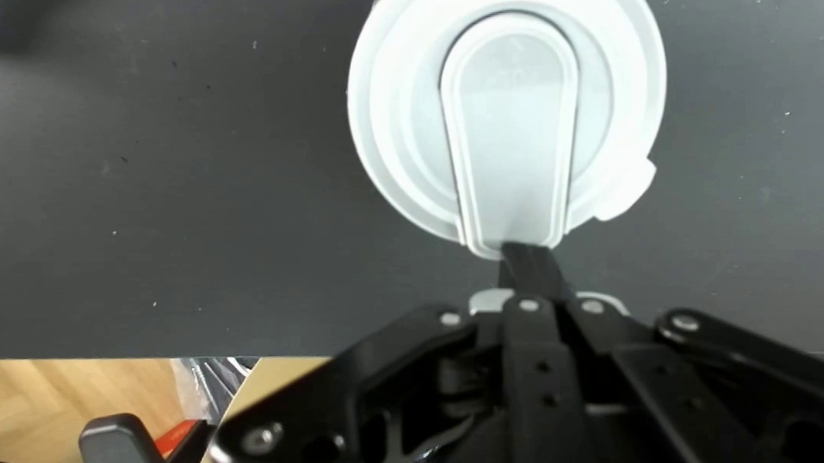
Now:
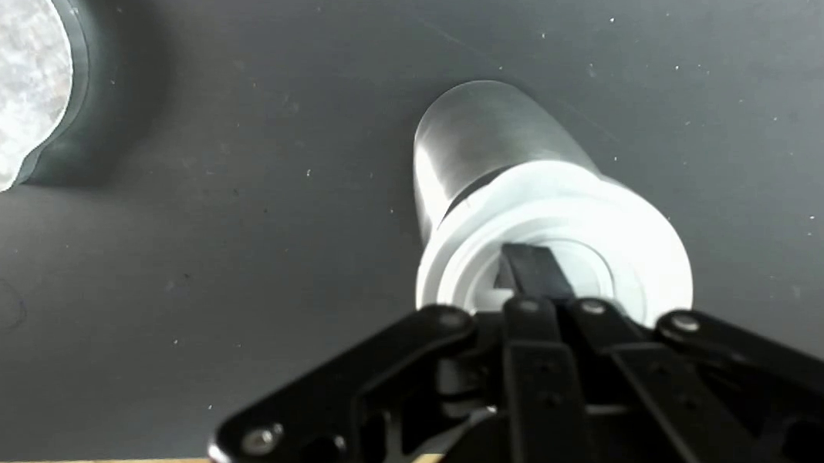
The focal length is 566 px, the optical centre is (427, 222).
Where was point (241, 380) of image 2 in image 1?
[187, 276]
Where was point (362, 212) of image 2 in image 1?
[314, 92]
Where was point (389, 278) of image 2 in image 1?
[344, 167]
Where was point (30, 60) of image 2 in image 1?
out of view
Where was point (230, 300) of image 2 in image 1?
[172, 187]
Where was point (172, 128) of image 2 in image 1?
out of view
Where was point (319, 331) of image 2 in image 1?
[269, 224]
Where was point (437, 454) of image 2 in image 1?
moved
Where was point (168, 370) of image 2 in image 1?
[108, 264]
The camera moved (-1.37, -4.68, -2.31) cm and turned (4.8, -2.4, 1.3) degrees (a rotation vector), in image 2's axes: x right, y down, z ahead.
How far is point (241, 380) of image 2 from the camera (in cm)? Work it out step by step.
Same point in image 1: (187, 276)
Lens distortion: small
With the camera's turn undone = (187, 276) rotated by (-4.8, 2.4, -1.3) degrees = (214, 328)
Shift in y = 328 − 380 = -52 px
Pixels from centre = 328 − 222 = 106 px
Depth = (focal length × move down − pixels from centre × move ahead) ÷ shift = (566 × (-4.68) − 106 × (-2.31)) ÷ (-52) = (-2648.88 − (-244.86)) ÷ (-52) = -2404.02 ÷ (-52) = 46.2 cm
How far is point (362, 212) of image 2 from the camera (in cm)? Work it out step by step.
Same point in image 1: (314, 92)
Lens distortion: small
With the camera's turn undone = (314, 92) rotated by (-4.8, 2.4, -1.3) degrees = (338, 144)
Shift in y = 144 − 212 = -68 px
Pixels from centre = 144 − 222 = -78 px
Depth = (focal length × move down − pixels from centre × move ahead) ÷ shift = (566 × (-4.68) − (-78) × (-2.31)) ÷ (-68) = (-2648.88 − 180.18) ÷ (-68) = -2829.06 ÷ (-68) = 41.6 cm
